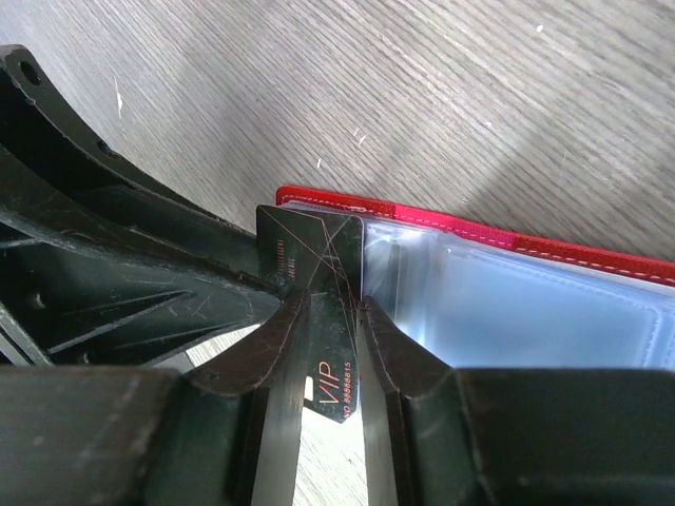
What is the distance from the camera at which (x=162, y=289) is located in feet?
0.470

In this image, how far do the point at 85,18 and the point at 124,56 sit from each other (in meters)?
0.053

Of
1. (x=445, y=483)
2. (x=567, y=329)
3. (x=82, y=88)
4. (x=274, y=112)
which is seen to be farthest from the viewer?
(x=82, y=88)

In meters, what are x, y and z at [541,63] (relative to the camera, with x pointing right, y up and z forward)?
(0.052, 0.049, 0.106)

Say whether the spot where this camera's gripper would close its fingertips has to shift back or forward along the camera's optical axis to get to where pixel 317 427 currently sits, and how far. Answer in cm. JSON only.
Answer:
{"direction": "forward", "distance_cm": 5.0}

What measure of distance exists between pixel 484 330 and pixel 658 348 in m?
0.042

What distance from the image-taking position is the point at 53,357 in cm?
13.4

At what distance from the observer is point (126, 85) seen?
0.797 feet

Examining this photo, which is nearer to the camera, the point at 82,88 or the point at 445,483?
the point at 445,483

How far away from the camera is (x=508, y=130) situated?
11.5 cm

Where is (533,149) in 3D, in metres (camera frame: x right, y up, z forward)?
(0.053, 0.028, 0.112)

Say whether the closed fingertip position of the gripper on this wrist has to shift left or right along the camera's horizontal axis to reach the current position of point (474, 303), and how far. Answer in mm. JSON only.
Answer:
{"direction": "right", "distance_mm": 44}

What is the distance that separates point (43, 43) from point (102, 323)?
0.928ft

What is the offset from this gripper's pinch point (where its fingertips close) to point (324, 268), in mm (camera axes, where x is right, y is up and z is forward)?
(-3, 12, 5)

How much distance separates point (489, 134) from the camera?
118 millimetres

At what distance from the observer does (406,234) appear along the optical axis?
0.137m

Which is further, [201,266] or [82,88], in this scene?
[82,88]

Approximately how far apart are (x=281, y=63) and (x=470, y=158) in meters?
0.087

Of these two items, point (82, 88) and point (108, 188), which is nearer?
point (108, 188)

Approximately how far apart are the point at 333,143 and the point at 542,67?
0.074 m

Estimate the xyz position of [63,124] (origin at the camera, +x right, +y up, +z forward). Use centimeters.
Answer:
(-9.3, 4.3, 13.7)

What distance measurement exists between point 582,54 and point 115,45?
248 millimetres

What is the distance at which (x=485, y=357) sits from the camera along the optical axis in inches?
4.93

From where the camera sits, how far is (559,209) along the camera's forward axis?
111 millimetres

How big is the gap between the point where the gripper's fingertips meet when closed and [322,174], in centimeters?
5.0

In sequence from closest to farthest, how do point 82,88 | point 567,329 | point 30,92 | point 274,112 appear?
point 567,329 → point 30,92 → point 274,112 → point 82,88

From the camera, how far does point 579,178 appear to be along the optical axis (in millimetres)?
106
